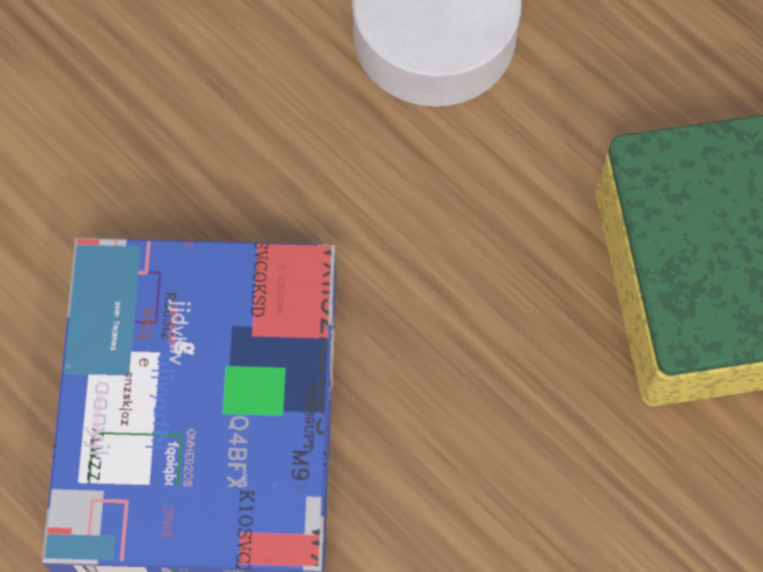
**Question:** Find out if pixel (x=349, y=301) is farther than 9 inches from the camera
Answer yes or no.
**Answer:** Yes.

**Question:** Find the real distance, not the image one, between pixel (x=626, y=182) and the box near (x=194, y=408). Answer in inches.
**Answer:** Around 5.3 inches.

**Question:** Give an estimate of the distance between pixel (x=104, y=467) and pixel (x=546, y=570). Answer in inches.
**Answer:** Around 4.9 inches.

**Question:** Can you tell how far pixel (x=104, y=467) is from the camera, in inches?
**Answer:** Around 16.9 inches.

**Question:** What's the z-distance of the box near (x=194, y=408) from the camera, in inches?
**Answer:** Around 17.1 inches.

